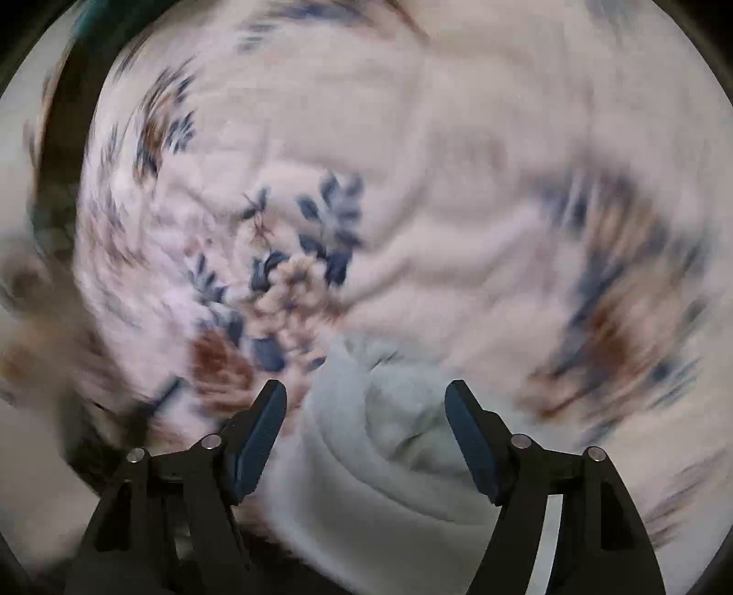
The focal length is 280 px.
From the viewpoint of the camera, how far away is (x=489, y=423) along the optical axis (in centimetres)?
8.2
